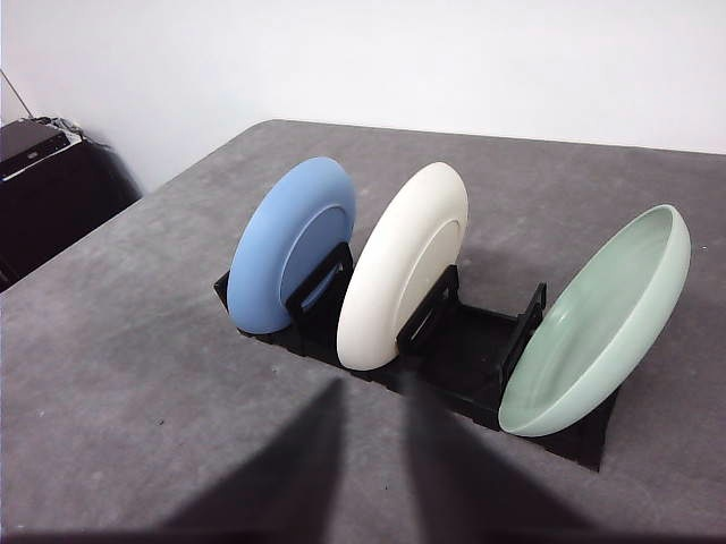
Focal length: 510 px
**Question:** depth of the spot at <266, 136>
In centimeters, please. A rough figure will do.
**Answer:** 105 centimeters

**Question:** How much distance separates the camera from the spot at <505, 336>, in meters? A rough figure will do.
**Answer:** 0.50 meters

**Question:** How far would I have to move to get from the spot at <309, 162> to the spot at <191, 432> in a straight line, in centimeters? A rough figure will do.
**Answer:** 29 centimeters

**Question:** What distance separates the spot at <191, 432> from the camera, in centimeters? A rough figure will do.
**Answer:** 51 centimeters

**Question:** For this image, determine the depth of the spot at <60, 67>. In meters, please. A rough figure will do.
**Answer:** 1.50 meters

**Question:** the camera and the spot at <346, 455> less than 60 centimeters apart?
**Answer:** yep

